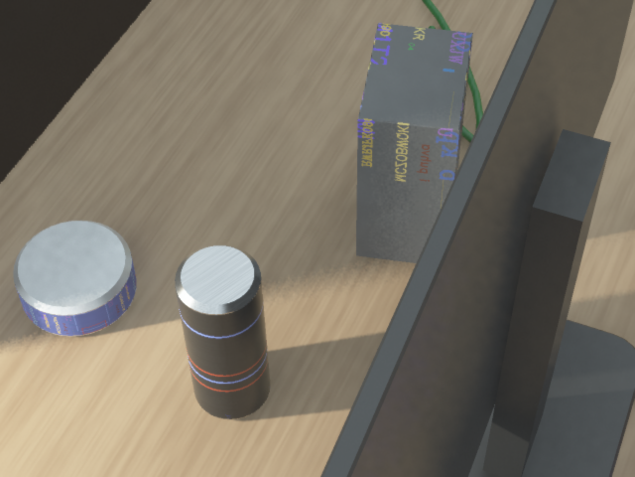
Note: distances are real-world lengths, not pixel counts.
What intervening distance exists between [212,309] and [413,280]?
37.2cm

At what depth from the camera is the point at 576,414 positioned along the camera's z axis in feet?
2.741

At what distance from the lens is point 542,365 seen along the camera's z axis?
2.281 feet

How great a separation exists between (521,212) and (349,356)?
0.329 meters

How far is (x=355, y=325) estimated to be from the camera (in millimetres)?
895

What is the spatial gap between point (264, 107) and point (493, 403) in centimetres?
37.9

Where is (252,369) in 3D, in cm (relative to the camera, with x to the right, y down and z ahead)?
(-4.2, 8.5, 80.6)

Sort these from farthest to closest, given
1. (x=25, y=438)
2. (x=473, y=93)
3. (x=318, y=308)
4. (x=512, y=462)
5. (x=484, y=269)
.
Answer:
(x=473, y=93) > (x=318, y=308) > (x=25, y=438) > (x=512, y=462) > (x=484, y=269)

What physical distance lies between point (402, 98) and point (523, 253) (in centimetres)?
21.4

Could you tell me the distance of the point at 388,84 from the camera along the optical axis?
835mm

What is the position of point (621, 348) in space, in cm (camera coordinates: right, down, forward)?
(21.3, 7.7, 86.8)

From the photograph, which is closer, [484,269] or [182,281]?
[484,269]

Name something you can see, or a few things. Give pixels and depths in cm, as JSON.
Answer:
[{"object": "can", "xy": [224, 330], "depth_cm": 75.9}]

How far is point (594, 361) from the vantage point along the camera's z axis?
0.861 metres

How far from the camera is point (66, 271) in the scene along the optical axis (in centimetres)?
88.5

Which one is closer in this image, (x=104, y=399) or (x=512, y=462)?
(x=512, y=462)

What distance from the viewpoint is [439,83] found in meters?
0.835

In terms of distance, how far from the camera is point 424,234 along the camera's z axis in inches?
35.38
